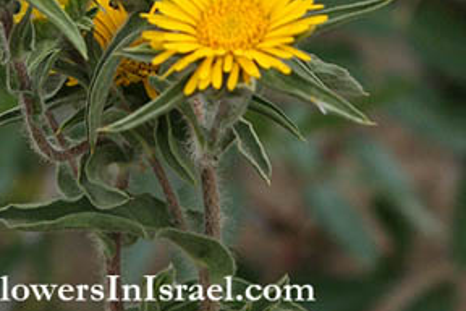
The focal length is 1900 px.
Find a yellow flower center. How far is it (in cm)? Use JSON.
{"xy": [233, 26], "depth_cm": 35.8}
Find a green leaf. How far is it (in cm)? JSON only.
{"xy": [88, 216], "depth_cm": 39.7}
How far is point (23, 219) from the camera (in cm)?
40.0
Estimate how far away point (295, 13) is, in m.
0.365
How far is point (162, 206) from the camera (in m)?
0.411
